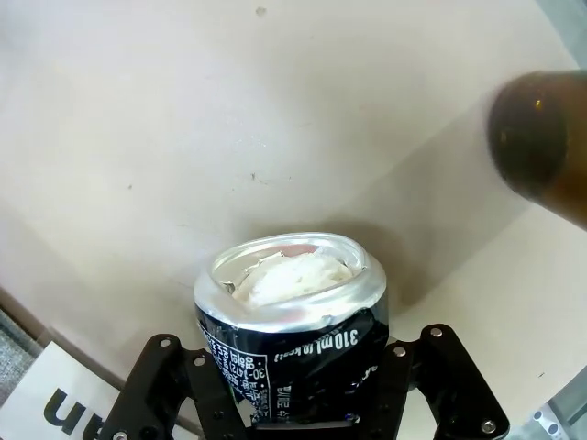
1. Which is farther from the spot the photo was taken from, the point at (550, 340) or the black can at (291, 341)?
I'd go with the point at (550, 340).
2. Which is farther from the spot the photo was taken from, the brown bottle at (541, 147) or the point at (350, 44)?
I'd go with the point at (350, 44).
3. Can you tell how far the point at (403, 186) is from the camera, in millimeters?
126 millimeters or so.
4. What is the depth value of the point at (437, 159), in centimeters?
I'd estimate 12.1 centimeters.
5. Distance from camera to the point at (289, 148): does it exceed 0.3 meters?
nope
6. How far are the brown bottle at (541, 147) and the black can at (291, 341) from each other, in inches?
I get 4.0 inches.
